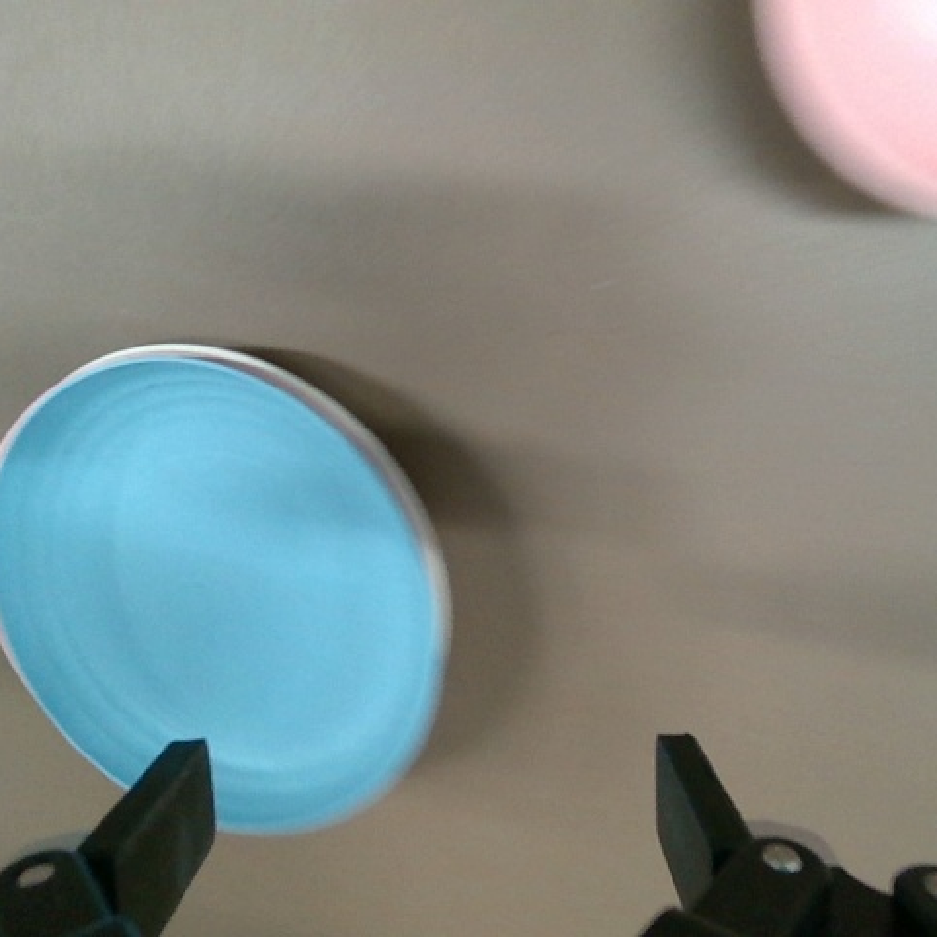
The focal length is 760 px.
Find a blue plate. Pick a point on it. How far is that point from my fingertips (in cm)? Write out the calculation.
Where the fingertips would meet: pixel (437, 746), depth ≈ 16.4 cm
Blue plate: pixel (211, 565), depth ≈ 32.2 cm
Forward = object depth - fingertip depth = 32.2 - 16.4 = 15.8 cm
Right of the fingertips ≈ -10.7 cm
Down from the fingertips ≈ -2.0 cm
Distance = sqrt(forward^2 + right^2 + down^2) = sqrt(15.8^2 + (-10.7)^2 + (-2.0)^2) = 19.2 cm
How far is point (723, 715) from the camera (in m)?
0.314
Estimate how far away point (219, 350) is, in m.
0.287
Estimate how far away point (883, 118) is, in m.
0.227
